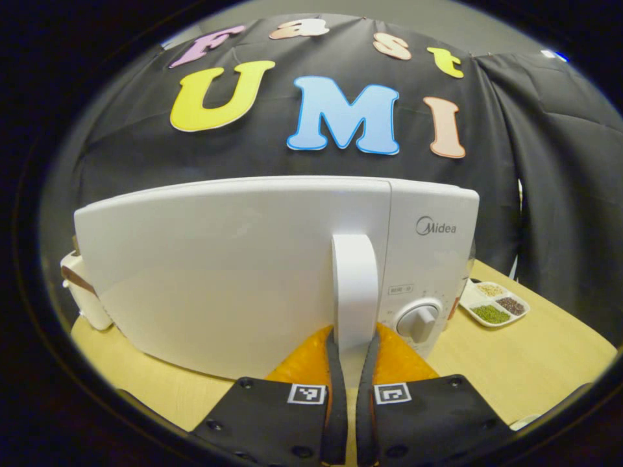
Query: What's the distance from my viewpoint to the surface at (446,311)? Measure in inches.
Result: approximately 5.4 inches
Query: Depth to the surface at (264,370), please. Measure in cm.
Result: approximately 15.8 centimeters
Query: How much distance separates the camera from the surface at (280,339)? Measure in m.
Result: approximately 0.141 meters
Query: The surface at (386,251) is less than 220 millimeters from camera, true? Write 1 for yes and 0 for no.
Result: 1
